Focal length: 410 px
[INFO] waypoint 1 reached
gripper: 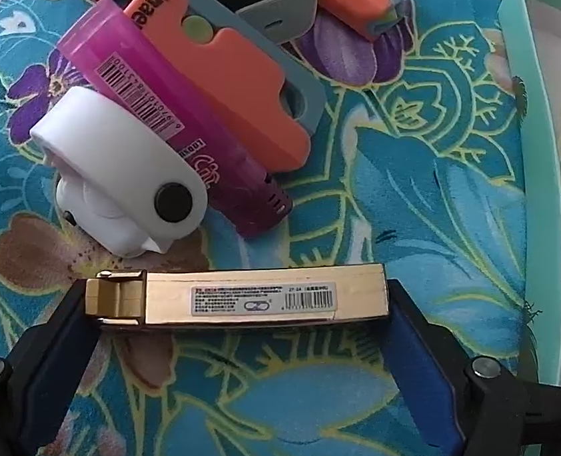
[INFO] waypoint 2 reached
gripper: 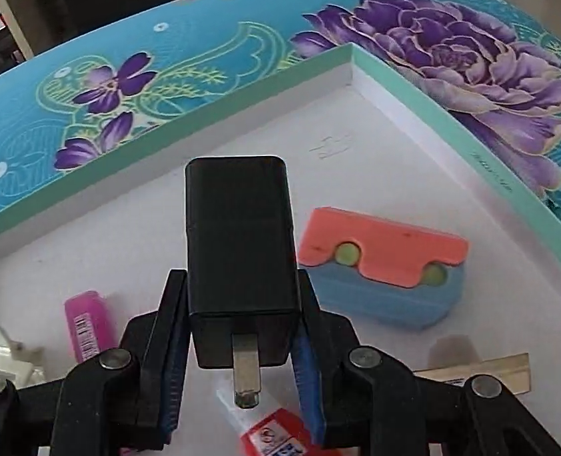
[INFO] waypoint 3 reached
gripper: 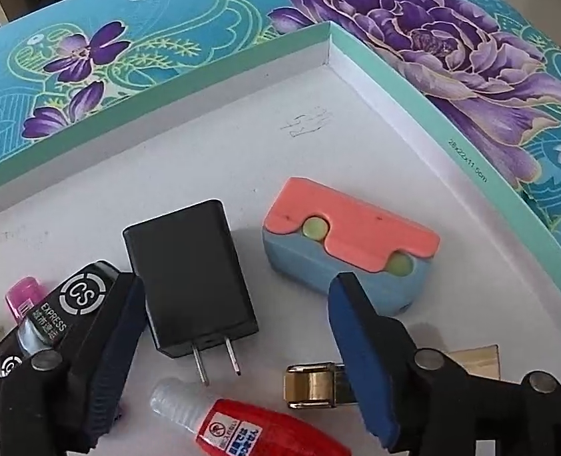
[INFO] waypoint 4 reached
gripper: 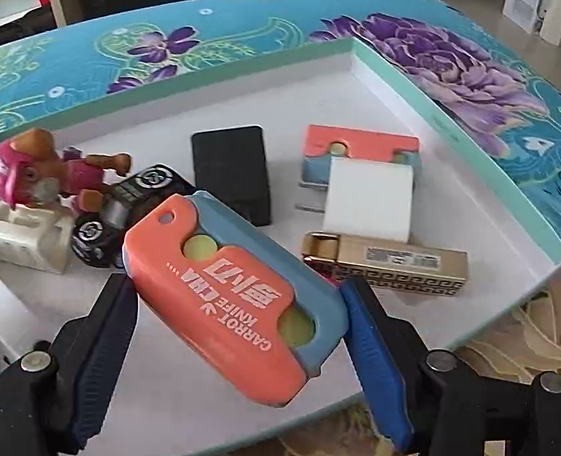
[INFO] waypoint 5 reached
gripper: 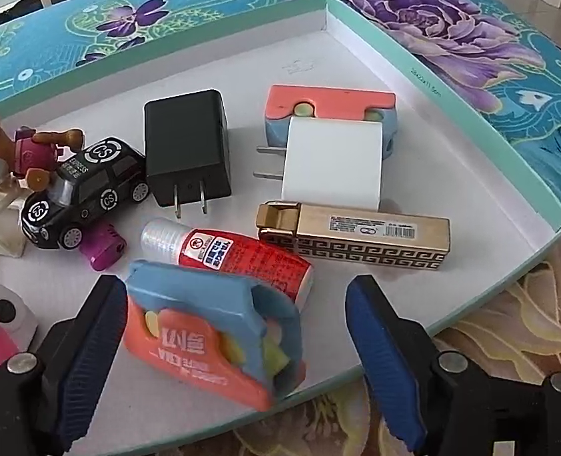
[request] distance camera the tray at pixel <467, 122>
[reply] 7.7 inches
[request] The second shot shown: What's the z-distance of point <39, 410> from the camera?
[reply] 2.6 inches
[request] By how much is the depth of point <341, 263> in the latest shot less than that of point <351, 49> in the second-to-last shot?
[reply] 4.9 inches
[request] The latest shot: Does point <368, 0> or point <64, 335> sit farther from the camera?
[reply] Point <368, 0>
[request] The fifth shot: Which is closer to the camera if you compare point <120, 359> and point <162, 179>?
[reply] Point <120, 359>
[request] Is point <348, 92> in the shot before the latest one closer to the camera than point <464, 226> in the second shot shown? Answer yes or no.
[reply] No
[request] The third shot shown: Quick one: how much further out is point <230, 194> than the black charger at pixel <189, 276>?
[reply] 1.9 inches
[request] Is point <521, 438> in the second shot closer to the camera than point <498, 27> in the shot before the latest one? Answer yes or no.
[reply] Yes
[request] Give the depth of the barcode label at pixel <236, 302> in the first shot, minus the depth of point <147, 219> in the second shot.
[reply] -4.1 inches
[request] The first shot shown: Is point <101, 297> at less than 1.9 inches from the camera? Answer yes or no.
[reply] No
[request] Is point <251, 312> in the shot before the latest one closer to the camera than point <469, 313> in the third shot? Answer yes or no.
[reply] Yes
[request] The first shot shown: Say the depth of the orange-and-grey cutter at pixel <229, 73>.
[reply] 4.3 inches
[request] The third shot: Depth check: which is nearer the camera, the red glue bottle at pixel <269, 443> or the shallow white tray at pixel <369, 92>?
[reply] The red glue bottle
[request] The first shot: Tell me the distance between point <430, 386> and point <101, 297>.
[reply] 3.3 inches
